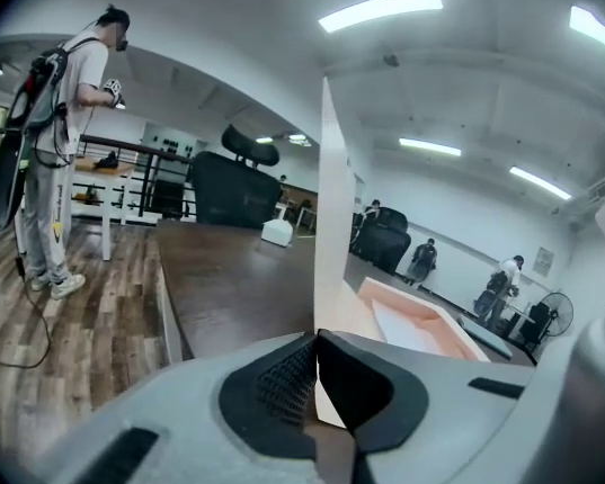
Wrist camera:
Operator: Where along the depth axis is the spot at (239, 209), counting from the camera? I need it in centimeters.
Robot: 87.8 cm
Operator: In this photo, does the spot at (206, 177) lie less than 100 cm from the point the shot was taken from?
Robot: Yes
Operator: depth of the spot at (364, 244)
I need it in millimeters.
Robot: 1592 mm
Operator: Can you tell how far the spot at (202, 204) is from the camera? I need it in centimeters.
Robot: 71.4 cm
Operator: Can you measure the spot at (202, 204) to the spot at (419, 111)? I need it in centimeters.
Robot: 399.8 cm
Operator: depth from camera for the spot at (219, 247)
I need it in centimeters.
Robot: 40.5 cm
